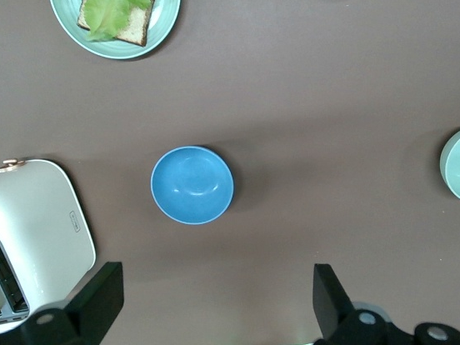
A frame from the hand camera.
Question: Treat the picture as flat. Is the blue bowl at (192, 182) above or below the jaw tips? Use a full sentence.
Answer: In the picture, the blue bowl at (192, 182) is above the jaw tips.

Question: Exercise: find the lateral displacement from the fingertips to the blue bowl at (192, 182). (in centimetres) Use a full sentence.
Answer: To line the gripper up with the blue bowl at (192, 182), it needs to move 7.5cm left.

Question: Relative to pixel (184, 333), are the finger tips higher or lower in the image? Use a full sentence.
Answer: The finger tips are higher in the image.

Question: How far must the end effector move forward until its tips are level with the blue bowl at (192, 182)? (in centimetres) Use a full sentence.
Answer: The forward offset of the blue bowl at (192, 182) from the gripper's fingertips along the gripper's axis is 40.4cm.

